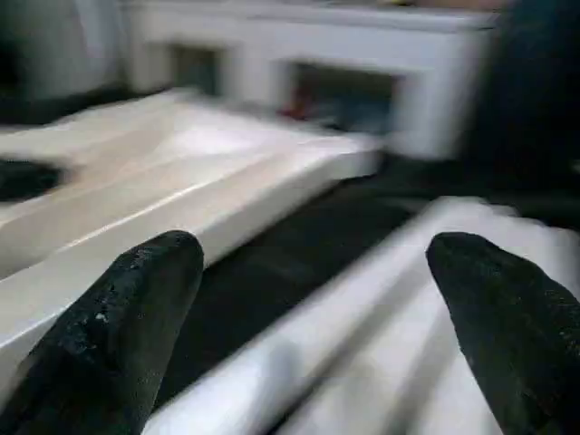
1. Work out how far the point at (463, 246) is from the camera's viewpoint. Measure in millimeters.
~88 mm
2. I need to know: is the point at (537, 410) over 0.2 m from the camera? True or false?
false
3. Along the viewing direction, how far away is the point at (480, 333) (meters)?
~0.079 m
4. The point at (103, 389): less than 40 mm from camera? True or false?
false
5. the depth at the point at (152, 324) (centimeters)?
~7.6 cm
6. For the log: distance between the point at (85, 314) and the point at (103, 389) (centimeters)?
~1.3 cm
